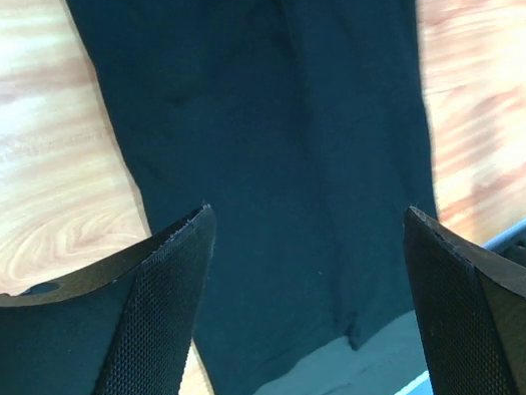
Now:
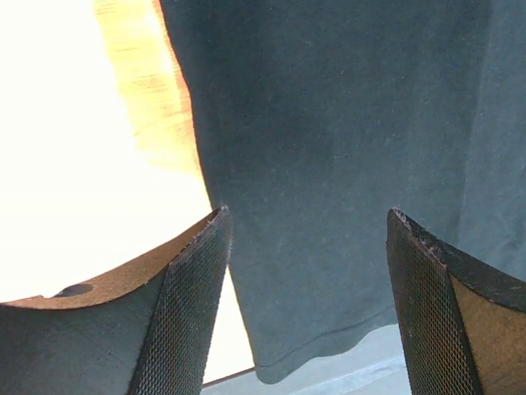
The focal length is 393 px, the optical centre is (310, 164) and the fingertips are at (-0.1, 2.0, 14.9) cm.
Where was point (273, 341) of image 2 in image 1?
[227, 370]
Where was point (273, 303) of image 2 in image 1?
[219, 335]
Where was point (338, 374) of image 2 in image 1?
out of view
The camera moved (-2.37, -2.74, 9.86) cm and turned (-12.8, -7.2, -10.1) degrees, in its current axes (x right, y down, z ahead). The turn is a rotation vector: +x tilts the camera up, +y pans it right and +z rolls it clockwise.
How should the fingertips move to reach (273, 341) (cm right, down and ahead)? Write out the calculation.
Match in image 1: (227, 370)
Lens distortion: small
Corrected for the turn = (227, 370) rotated by (12.8, 7.2, 10.1) degrees = (258, 254)
Parallax in y = 254 - 341 = -87 px
Pixels from centre = 254 - 164 = 90 px
Depth = (focal length * move down - pixels from centre * move ahead) / parallax = (393 * (-2.74) - 90 * 9.86) / (-87) = (-1076.82 - 887.4) / (-87) = -1964.22 / (-87) = 22.6 cm
Right of the camera = (x - centre x) * depth / focal length = (273 - 310) * 22.6 / 393 = -2.1 cm
Down from the camera = (y - centre y) * depth / focal length = (341 - 164) * 22.6 / 393 = 10.2 cm
From the fingertips = (right, down, depth) - fingertips = (-2.1, 10.2, 22.6) - (-0.1, 2.0, 14.9) = (-2.0, 8.2, 7.7) cm
Would closing now pinch that exact spot? no
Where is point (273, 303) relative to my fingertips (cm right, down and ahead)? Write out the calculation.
Match in image 1: (219, 335)
Lens distortion: small
Corrected for the turn = (219, 335) rotated by (12.8, 7.2, 10.1) degrees = (255, 224)
Parallax in y = 224 - 303 = -79 px
Pixels from centre = 224 - 164 = 60 px
Depth = (focal length * move down - pixels from centre * move ahead) / parallax = (393 * (-2.74) - 60 * 9.86) / (-79) = (-1076.82 - 591.6) / (-79) = -1668.42 / (-79) = 21.1 cm
Right of the camera = (x - centre x) * depth / focal length = (273 - 310) * 21.1 / 393 = -2.0 cm
Down from the camera = (y - centre y) * depth / focal length = (303 - 164) * 21.1 / 393 = 7.5 cm
From the fingertips = (right, down, depth) - fingertips = (-2.0, 7.5, 21.1) - (-0.1, 2.0, 14.9) = (-1.9, 5.5, 6.2) cm
Would closing now pinch that exact spot? no
